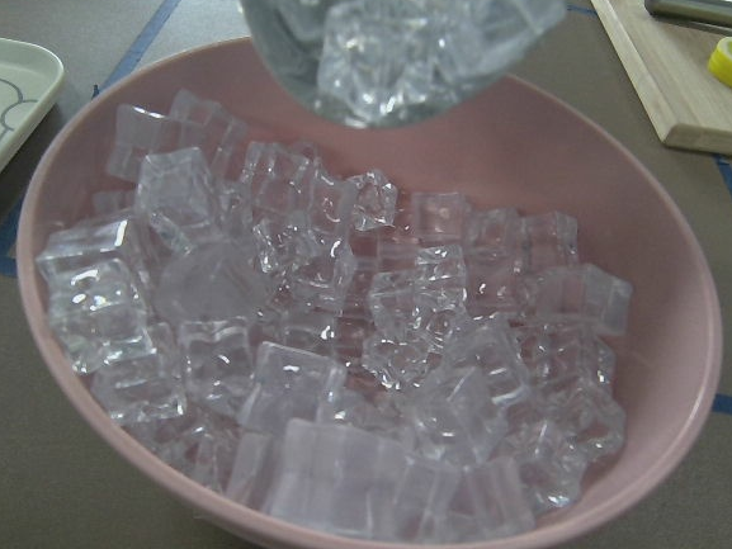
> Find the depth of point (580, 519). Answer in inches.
It's about 5 in away.
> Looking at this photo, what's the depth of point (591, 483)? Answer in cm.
Depth: 18 cm.
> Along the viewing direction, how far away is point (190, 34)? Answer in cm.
I'd estimate 40 cm.
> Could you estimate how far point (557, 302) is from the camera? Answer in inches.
Somewhere near 9 in.
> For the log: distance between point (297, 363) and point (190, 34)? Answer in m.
About 0.31 m apart.
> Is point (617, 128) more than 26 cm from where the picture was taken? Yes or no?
yes
